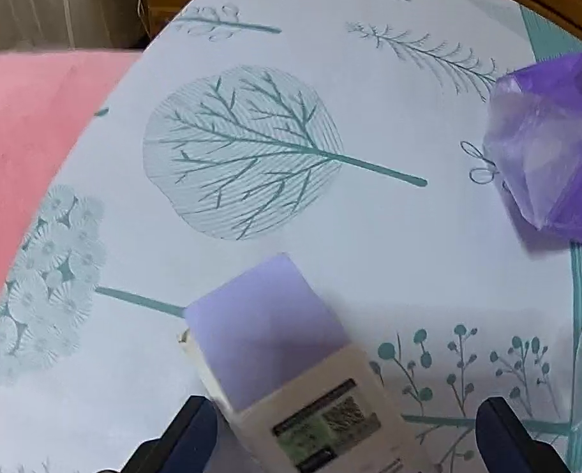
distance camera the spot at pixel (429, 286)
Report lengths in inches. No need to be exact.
Estimated at 5 inches.
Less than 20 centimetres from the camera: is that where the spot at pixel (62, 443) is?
yes
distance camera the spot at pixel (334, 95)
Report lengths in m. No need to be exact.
Depth: 0.18 metres.
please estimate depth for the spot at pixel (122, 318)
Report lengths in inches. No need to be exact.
It's roughly 5 inches from the lens.
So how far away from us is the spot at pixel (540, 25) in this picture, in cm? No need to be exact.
Its depth is about 28 centimetres.
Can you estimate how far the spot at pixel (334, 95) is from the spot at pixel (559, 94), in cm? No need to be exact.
About 11 centimetres, straight-line.
